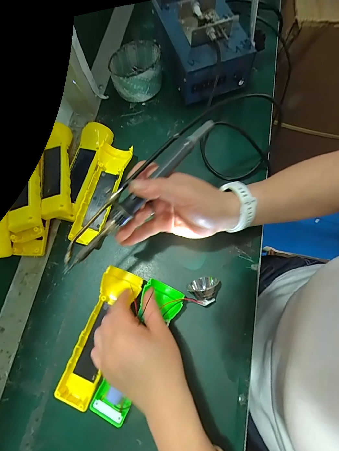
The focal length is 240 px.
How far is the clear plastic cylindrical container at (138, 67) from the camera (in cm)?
42.4
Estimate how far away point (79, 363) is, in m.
0.29
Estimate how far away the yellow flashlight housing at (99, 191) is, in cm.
36.8
